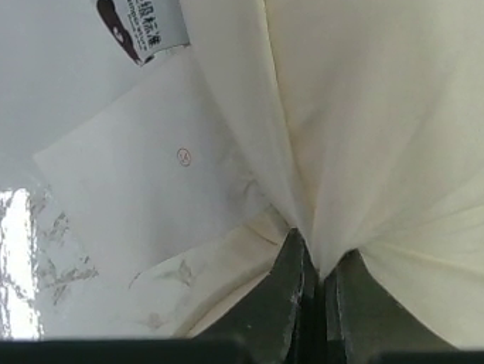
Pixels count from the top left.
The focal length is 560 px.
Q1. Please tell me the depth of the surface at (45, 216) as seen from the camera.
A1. 28.4 cm

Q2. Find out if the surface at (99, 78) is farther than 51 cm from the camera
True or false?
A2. false

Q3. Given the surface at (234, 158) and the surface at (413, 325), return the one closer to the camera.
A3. the surface at (413, 325)

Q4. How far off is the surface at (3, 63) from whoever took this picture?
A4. 27.8 cm

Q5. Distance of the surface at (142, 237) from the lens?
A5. 29.2 cm

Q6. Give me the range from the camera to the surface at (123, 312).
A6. 29.2 cm

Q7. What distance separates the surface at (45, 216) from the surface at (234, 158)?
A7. 9.4 cm

